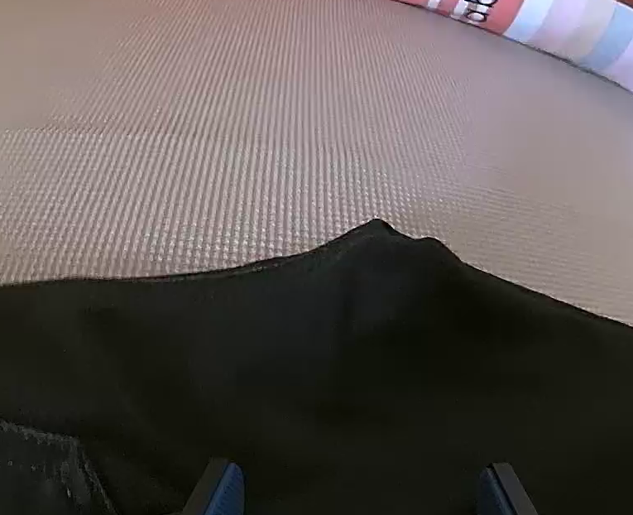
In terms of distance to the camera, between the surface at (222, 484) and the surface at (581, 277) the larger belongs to the surface at (581, 277).
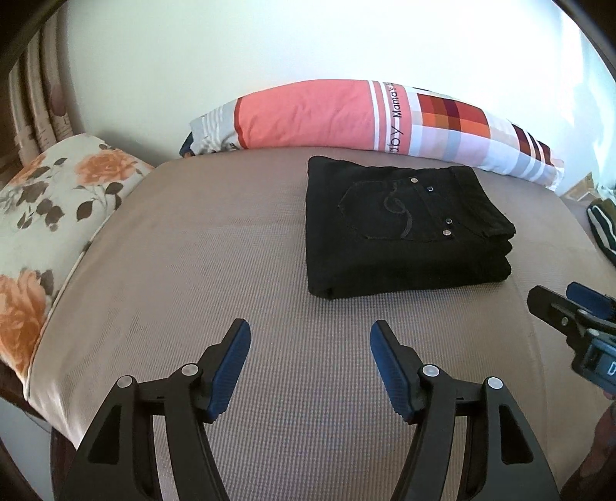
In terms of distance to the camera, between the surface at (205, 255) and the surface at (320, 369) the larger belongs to the surface at (205, 255).
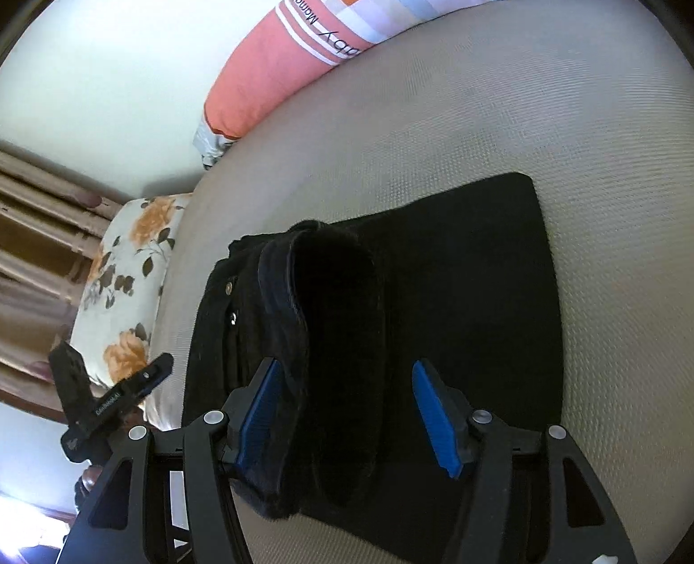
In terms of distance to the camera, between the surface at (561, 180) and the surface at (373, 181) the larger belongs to the surface at (373, 181).
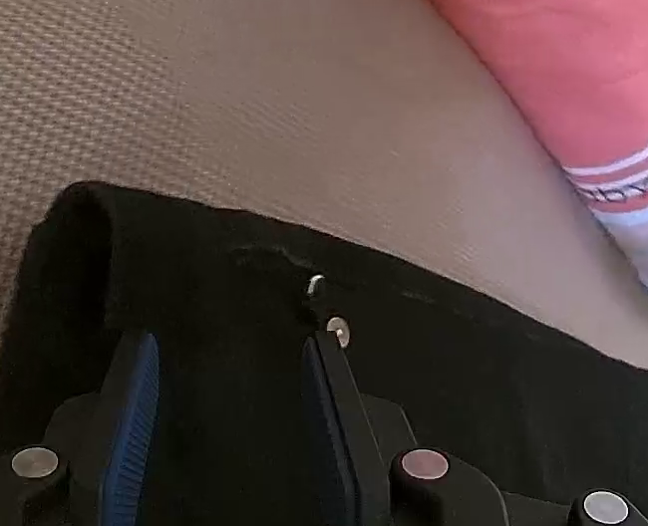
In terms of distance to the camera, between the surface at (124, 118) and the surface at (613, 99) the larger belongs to the surface at (613, 99).
